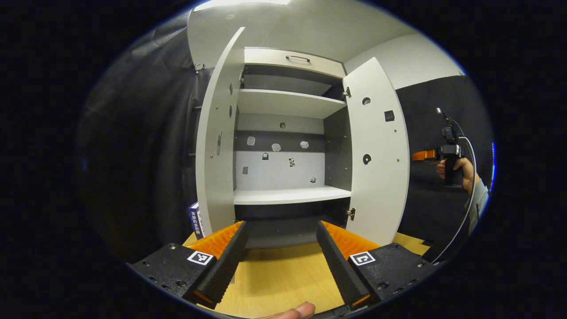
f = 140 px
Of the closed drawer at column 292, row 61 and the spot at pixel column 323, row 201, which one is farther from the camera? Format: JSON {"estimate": "spot at pixel column 323, row 201"}
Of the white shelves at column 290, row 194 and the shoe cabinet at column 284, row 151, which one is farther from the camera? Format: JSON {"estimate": "shoe cabinet"}
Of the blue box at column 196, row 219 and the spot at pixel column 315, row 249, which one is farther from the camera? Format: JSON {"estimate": "spot at pixel column 315, row 249"}
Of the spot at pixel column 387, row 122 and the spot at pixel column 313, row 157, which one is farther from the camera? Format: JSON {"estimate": "spot at pixel column 313, row 157"}
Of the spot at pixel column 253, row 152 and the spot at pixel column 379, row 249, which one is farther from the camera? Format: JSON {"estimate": "spot at pixel column 253, row 152"}
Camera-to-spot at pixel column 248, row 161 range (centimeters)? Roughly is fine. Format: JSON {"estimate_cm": 71}
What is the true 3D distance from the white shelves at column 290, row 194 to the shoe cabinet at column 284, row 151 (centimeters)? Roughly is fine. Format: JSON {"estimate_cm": 28}
